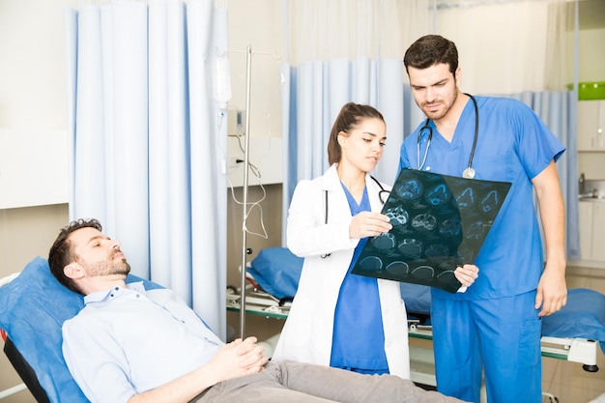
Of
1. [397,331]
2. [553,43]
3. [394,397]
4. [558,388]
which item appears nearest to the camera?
[394,397]

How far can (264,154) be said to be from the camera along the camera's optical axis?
321 centimetres

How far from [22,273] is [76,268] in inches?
6.8

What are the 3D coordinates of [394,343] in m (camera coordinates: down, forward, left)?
(0.45, 1.80, -0.29)

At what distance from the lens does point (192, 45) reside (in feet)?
6.51

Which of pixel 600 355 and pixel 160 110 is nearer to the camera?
pixel 160 110

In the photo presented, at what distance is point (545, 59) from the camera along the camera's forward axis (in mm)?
4852

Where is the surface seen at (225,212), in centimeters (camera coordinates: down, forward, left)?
(4, 217, 30)

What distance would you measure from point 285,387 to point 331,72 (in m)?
1.85

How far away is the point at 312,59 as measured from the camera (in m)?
3.08

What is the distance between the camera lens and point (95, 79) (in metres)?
2.17

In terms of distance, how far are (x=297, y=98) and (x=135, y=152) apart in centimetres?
132

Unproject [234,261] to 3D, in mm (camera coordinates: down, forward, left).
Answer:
(347, 3266, 394)

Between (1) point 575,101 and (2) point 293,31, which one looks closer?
(2) point 293,31

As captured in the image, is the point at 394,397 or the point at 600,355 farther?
the point at 600,355

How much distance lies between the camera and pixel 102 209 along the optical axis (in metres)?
2.22

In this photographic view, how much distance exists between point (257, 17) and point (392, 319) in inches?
87.6

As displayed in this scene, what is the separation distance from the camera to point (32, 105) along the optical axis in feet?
7.36

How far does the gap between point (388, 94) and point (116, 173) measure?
1469 millimetres

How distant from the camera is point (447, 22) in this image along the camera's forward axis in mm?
4680

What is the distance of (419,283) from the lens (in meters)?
1.75

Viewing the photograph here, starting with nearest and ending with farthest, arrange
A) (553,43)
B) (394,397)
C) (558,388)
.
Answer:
(394,397)
(558,388)
(553,43)

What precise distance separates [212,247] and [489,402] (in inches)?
42.3
